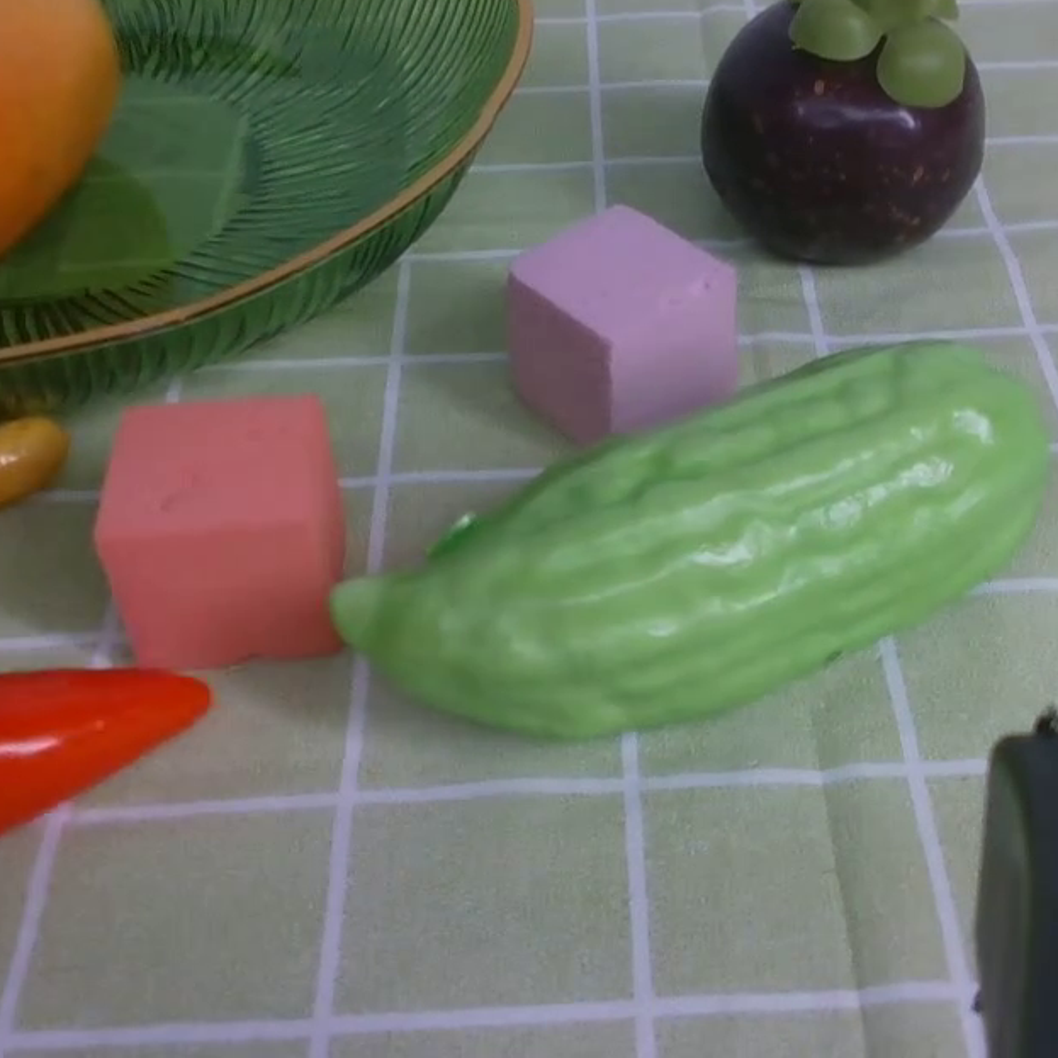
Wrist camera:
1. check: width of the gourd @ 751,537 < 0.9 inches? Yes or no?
no
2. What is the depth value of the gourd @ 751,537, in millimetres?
248
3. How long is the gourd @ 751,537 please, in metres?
0.121
